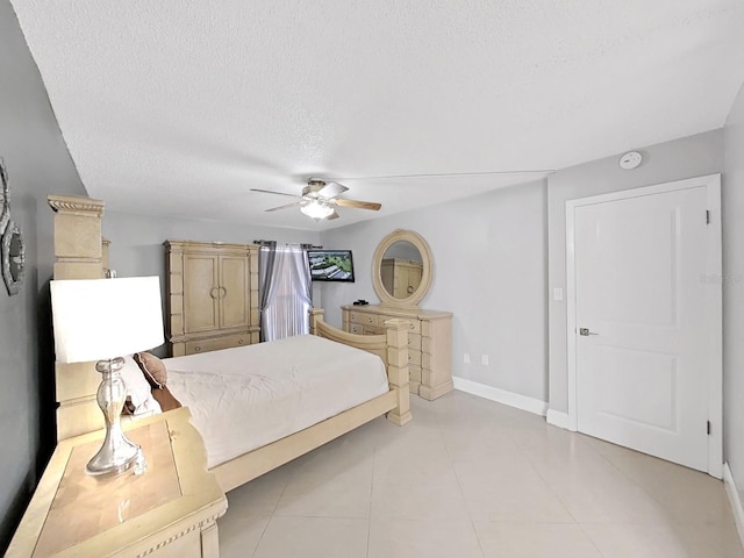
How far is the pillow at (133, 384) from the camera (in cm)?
150.4
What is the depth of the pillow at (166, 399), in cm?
170.1
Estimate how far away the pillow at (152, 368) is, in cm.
187.4
